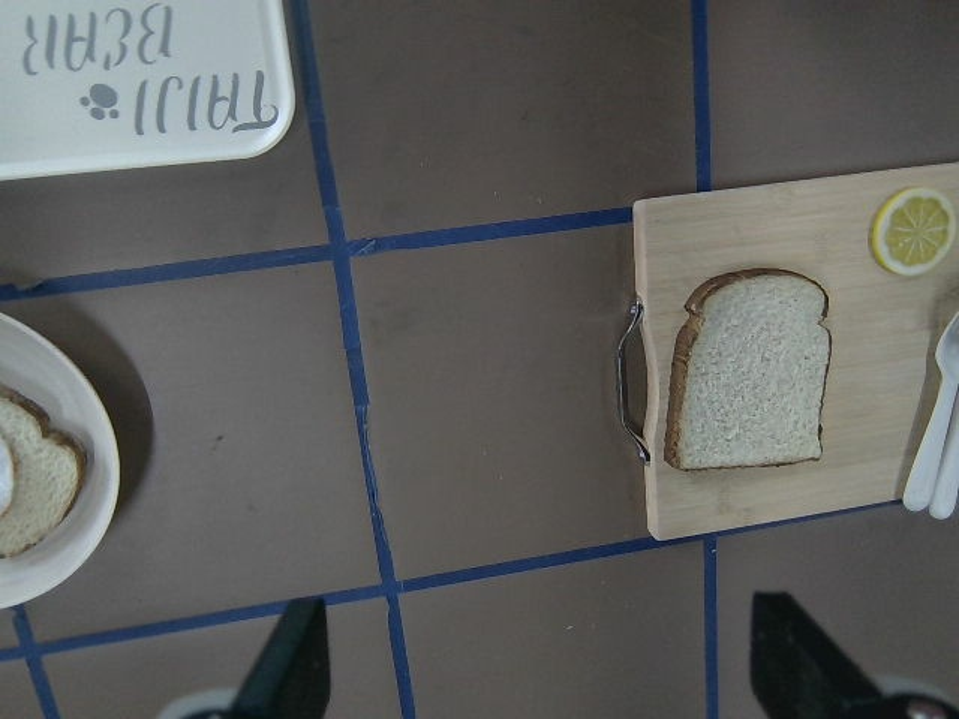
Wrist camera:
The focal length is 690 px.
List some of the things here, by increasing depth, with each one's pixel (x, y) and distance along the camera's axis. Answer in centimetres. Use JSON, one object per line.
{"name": "white plastic tray", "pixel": [86, 86], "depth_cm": 38.5}
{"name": "white egg", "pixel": [6, 460], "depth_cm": 40.8}
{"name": "white bowl", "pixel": [32, 366], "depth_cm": 41.1}
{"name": "bread slice", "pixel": [50, 465], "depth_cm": 41.7}
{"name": "bread slice", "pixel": [752, 351], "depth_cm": 45.4}
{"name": "lemon slice", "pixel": [913, 231], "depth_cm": 45.8}
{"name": "wooden cutting board", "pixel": [886, 327], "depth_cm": 47.7}
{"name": "white plastic spoon", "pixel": [922, 483], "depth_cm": 50.7}

